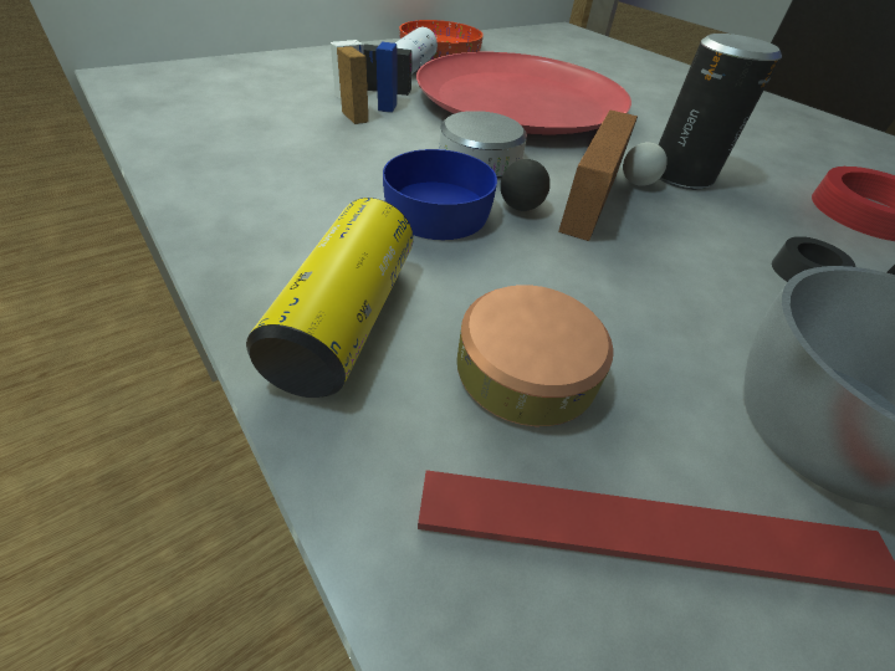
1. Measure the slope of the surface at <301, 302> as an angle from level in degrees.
3
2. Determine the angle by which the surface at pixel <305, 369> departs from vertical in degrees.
0
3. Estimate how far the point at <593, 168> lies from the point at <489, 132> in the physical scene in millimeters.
135
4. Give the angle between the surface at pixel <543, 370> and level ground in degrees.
0
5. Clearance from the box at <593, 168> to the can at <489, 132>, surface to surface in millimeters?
64
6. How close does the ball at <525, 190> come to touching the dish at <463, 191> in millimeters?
8
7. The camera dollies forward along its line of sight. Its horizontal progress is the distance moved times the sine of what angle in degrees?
44
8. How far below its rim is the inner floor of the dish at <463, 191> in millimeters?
29
